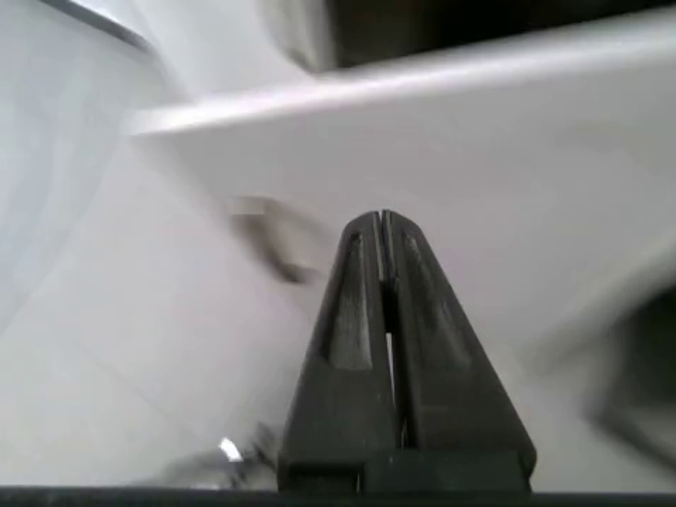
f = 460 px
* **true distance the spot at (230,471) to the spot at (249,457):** 5.0 centimetres
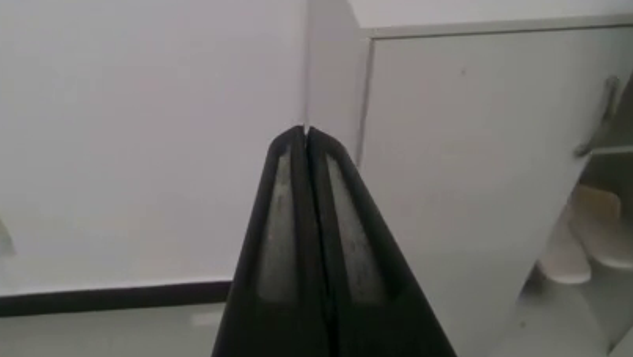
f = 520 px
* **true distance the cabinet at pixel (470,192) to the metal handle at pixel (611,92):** 16.2 centimetres
